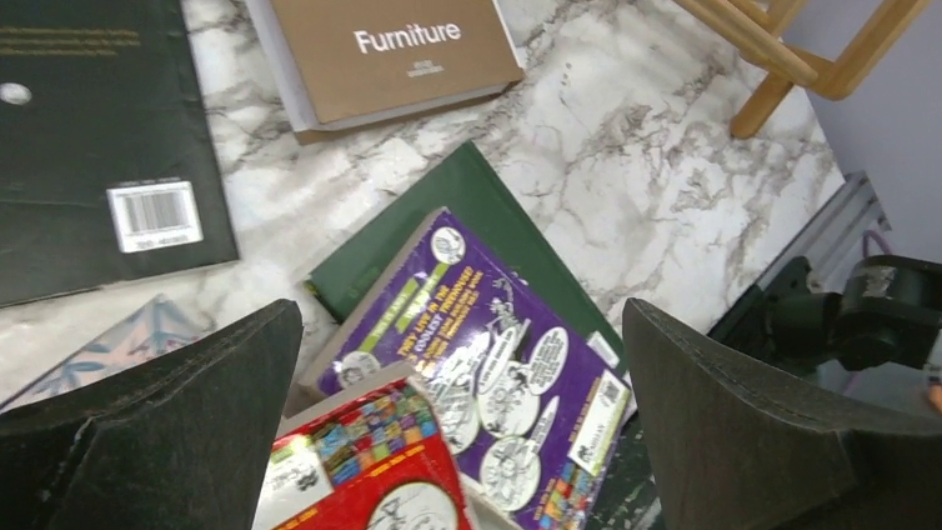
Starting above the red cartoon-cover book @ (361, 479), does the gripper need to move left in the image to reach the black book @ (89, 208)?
yes
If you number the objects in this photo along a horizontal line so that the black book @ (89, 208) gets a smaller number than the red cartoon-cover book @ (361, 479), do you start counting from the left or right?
left
